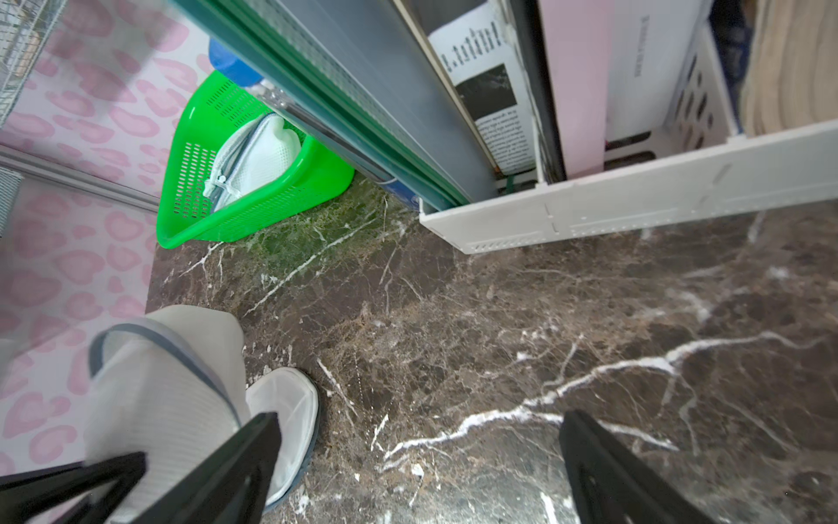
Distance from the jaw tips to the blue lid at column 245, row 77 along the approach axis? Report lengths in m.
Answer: 0.120 m forward.
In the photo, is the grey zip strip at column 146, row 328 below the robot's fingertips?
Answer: No.
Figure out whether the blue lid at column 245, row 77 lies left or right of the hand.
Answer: Pretty sure it's left.
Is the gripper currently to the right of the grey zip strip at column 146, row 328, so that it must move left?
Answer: yes
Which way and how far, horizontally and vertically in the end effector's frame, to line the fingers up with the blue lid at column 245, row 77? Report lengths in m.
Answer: The gripper should go 0.093 m left and 0.101 m up.
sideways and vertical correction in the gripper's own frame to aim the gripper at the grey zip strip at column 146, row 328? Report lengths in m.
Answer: You'd move 0.201 m left and 0.050 m down.
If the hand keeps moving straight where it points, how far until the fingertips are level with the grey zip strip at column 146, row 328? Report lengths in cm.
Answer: 11.0 cm more.
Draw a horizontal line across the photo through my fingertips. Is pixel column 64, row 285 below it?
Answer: No.
